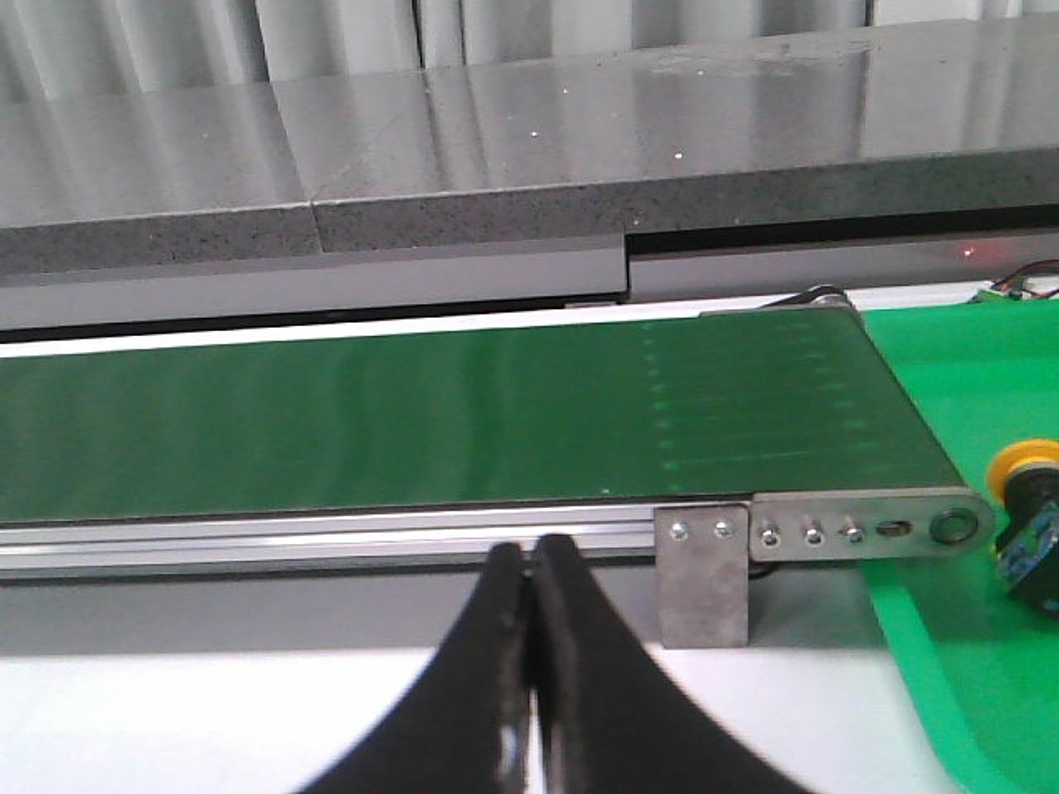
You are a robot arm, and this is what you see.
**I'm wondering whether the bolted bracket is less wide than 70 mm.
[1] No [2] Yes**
[2]

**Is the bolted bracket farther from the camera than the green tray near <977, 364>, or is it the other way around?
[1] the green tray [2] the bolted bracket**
[1]

